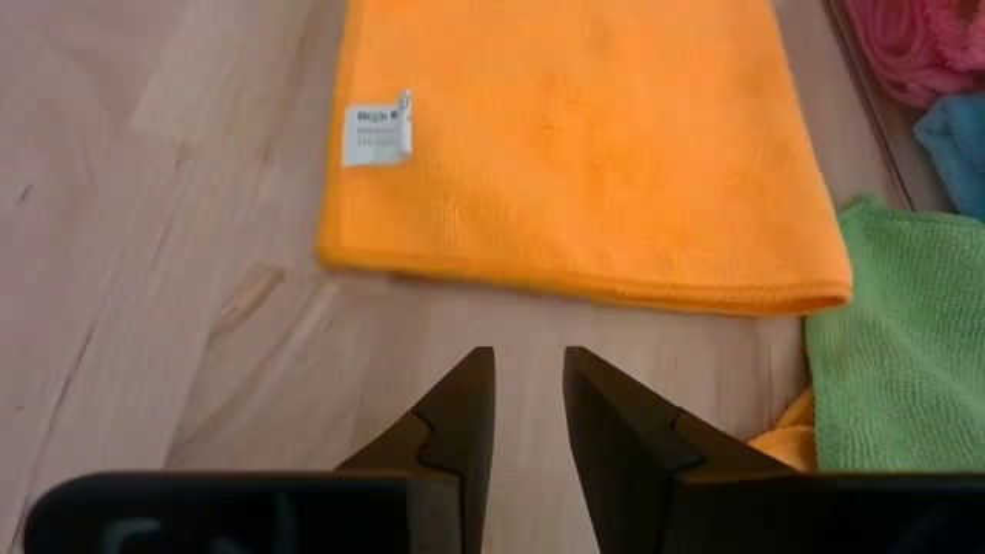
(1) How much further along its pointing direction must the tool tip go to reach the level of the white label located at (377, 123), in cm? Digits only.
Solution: 8.2
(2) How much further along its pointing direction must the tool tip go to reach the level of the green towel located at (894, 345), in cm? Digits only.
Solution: 6.2
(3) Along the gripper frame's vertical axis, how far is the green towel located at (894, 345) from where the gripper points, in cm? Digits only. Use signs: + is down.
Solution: 2.9
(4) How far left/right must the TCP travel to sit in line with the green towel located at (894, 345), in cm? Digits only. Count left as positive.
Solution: -13.5
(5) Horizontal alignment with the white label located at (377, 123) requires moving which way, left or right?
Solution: left
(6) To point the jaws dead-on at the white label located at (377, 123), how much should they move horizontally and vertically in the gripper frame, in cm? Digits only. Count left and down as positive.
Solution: [4.9, -4.6]
